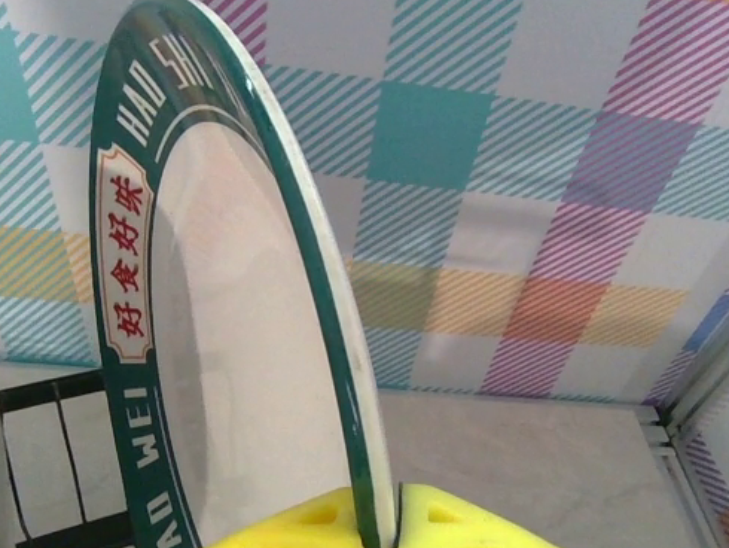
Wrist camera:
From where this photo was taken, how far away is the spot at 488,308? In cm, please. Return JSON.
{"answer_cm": 60.6}
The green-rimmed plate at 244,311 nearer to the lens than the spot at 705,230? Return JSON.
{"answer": true}
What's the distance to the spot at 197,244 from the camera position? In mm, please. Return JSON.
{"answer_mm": 185}
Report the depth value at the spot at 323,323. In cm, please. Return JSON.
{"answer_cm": 7.5}
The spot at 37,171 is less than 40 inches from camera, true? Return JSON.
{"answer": true}
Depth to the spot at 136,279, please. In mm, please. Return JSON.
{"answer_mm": 217}
